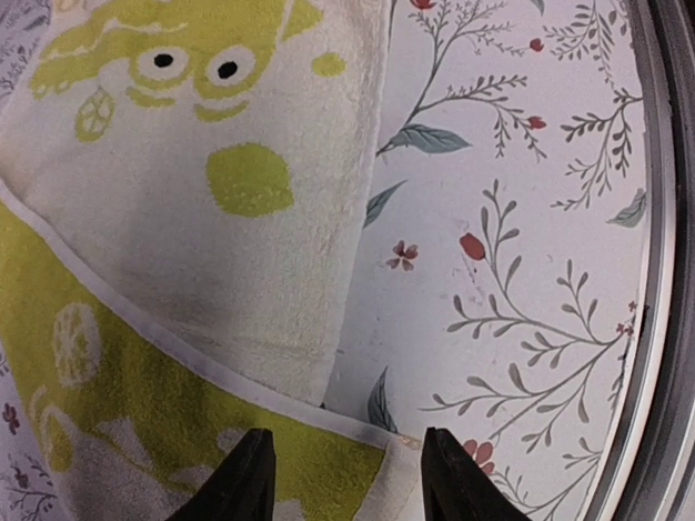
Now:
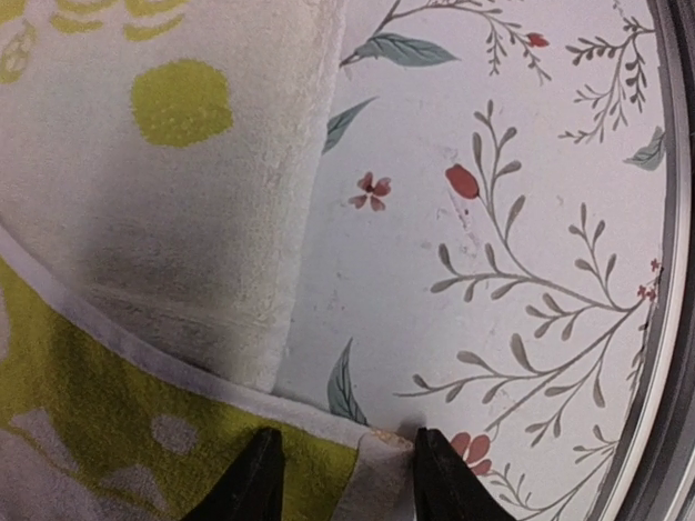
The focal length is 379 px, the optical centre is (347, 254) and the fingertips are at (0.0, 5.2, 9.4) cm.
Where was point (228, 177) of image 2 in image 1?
[289, 244]
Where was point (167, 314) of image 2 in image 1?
[241, 348]
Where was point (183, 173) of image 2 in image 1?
[253, 239]
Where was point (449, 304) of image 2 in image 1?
[460, 341]
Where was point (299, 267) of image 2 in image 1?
[343, 315]
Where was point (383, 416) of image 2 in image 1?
[410, 426]
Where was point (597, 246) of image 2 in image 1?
[581, 293]
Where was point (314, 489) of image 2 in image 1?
[348, 483]
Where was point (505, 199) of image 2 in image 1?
[506, 259]
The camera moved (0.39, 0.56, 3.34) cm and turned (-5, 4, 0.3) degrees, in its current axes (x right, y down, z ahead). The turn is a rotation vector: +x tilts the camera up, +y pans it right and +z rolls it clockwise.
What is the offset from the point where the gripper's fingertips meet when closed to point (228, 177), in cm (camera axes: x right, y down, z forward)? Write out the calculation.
Match in image 1: (289, 244)
Lens distortion: too large to triangulate
Estimated depth ~ 10.1 cm
Right of the camera ~ -3.3 cm
Down from the camera ~ -2.2 cm
Offset = (right, down, depth) - fingertips = (-3.3, -2.2, 10.1) - (0.0, 5.2, 9.4) = (-3.3, -7.4, 0.7) cm
Is that point where the fingertips would close? no
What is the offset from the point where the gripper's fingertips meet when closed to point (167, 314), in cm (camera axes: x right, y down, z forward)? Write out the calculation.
Match in image 1: (241, 348)
Lens distortion: too large to triangulate
Estimated depth ~ 9.8 cm
Right of the camera ~ -5.1 cm
Down from the camera ~ 1.7 cm
Offset = (right, down, depth) - fingertips = (-5.1, 1.7, 9.8) - (0.0, 5.2, 9.4) = (-5.1, -3.5, 0.4) cm
Is that point where the fingertips would close? no
